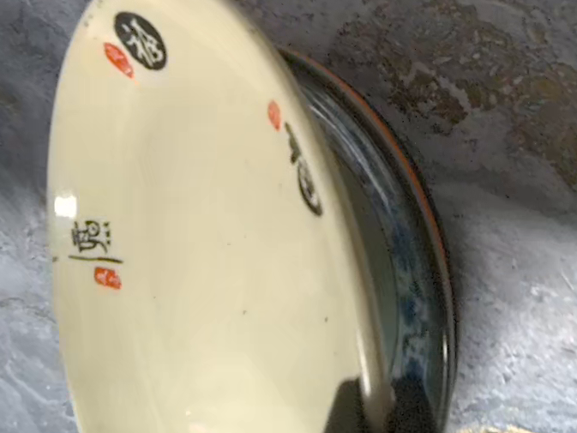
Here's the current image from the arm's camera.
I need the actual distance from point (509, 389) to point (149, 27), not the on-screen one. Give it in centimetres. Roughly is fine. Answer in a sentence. The 3D distance between point (509, 389) and point (149, 27) comes to 14cm.
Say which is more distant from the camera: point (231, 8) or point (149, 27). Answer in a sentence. Of the pair point (231, 8) and point (149, 27), the one farther out is point (149, 27).
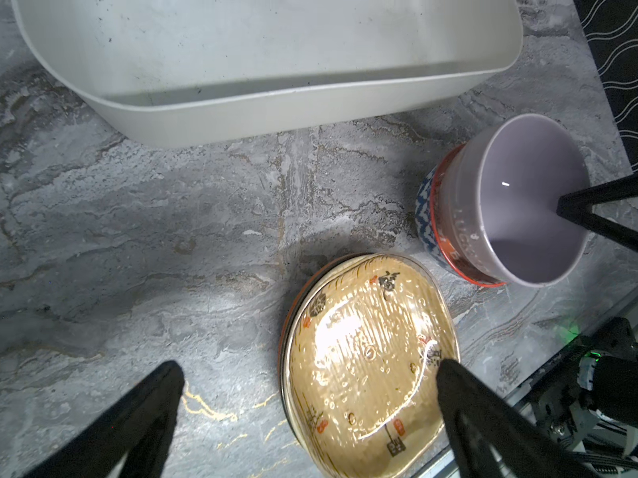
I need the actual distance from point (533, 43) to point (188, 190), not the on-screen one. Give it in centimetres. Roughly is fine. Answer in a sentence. The 3D distance between point (533, 43) and point (188, 190) comes to 49cm.
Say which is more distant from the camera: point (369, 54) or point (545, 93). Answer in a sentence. Of the pair point (369, 54) and point (545, 93), the one farther out is point (545, 93).
